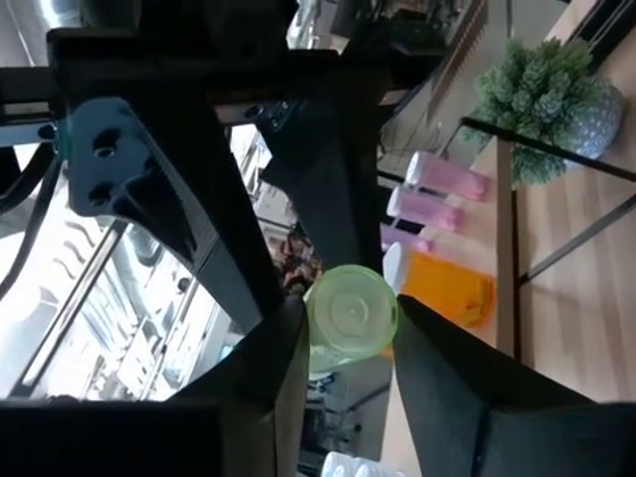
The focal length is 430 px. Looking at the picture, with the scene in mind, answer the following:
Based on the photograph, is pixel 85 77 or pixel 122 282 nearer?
pixel 85 77

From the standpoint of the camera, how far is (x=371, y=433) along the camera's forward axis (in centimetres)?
356.5

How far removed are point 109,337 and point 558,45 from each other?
384.7 cm

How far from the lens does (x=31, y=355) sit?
2781 mm

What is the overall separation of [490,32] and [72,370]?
4.33 metres

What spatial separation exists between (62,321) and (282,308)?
3445 millimetres

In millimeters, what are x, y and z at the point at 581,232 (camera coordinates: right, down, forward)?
(276, -6, 447)

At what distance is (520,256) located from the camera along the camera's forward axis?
557 millimetres

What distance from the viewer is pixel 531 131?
0.41 meters

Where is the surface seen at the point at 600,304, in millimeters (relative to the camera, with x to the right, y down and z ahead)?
(257, 60, 386)

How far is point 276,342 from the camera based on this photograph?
0.08m

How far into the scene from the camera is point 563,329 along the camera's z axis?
42.7 centimetres

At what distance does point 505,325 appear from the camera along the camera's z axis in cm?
26.4

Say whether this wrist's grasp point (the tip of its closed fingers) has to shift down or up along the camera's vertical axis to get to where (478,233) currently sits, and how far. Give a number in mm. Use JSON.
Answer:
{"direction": "up", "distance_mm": 24}

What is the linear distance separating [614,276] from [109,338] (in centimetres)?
385.0

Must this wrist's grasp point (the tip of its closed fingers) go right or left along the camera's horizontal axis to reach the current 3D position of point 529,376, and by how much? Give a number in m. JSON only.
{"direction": "right", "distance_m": 0.023}

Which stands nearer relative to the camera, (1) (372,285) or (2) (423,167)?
(1) (372,285)

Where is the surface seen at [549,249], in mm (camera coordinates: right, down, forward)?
(269, 13, 496)

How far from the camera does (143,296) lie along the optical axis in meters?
3.87

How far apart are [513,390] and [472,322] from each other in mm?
238

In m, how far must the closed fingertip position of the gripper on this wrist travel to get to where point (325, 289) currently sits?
0.01

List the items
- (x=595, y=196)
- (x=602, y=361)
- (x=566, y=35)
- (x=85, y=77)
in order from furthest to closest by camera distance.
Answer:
(x=566, y=35)
(x=595, y=196)
(x=602, y=361)
(x=85, y=77)

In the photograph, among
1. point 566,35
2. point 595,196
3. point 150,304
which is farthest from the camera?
point 150,304

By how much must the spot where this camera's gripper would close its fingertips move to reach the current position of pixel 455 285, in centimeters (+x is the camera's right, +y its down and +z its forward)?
(7.9, 1.0, 16.8)

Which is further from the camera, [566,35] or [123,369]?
[123,369]

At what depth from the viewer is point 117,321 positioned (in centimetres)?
364.4

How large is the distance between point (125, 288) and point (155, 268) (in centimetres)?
34.5
